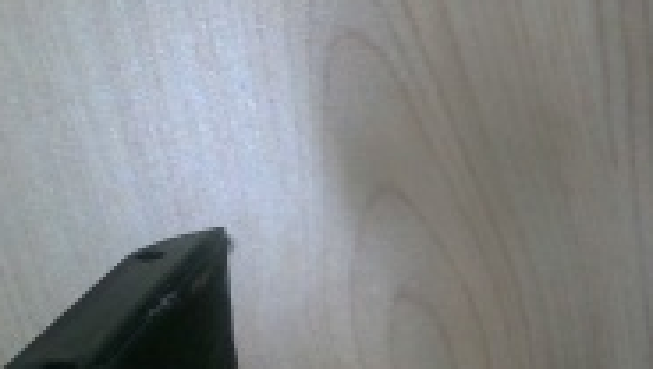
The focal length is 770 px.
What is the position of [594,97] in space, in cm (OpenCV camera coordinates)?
(5.0, -1.6, 14.0)

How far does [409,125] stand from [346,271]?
0.103 feet

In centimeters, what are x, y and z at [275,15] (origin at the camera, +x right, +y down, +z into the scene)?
(-0.9, -3.0, 14.6)

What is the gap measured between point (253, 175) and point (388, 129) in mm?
27

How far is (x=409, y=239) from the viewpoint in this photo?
14.9cm

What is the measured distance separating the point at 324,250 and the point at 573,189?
0.05 metres

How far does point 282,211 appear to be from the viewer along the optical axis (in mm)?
152

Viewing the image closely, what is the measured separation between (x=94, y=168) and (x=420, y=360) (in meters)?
0.07

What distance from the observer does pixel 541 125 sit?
142 mm

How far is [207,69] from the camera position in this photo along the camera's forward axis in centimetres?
14.9

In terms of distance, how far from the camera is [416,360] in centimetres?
15.4

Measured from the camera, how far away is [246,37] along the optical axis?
5.79 inches

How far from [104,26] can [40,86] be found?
0.02 m

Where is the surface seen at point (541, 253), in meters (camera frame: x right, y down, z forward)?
(0.042, 0.013, 0.146)

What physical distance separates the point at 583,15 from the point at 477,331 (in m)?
0.06

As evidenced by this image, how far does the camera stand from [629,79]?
138mm

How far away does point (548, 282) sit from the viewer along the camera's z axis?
5.79 inches

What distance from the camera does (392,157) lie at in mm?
147
